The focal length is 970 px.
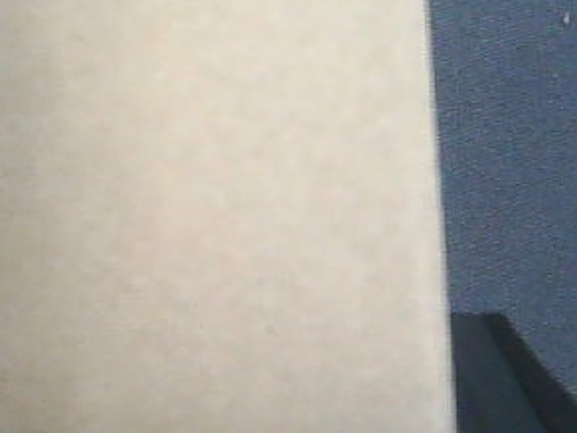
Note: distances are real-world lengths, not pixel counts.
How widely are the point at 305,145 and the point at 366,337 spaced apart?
0.02 metres

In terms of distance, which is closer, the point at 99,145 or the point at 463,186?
the point at 99,145

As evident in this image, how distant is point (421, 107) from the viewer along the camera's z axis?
96 millimetres

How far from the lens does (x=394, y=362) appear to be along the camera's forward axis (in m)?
0.09

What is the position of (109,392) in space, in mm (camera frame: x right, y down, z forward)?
(-15, 15, 84)

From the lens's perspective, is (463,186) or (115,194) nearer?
(115,194)

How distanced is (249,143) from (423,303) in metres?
0.02

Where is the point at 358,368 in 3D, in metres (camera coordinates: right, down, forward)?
(0.006, 0.013, 0.087)

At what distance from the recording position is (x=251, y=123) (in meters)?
0.09

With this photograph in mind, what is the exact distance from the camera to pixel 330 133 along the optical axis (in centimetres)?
9.0

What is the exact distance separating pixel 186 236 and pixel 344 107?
0.74 inches

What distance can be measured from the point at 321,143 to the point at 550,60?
25.8cm

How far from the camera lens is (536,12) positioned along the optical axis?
33.3 centimetres

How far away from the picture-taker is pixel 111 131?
0.09m

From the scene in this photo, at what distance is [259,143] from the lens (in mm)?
89

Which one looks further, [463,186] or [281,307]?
[463,186]

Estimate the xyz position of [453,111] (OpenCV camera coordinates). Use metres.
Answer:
(0.049, -0.032, 0.302)

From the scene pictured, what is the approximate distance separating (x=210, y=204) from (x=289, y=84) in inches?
0.53

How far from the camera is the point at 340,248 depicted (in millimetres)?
88

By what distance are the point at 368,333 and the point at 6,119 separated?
0.04m

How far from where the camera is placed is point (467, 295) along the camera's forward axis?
296mm
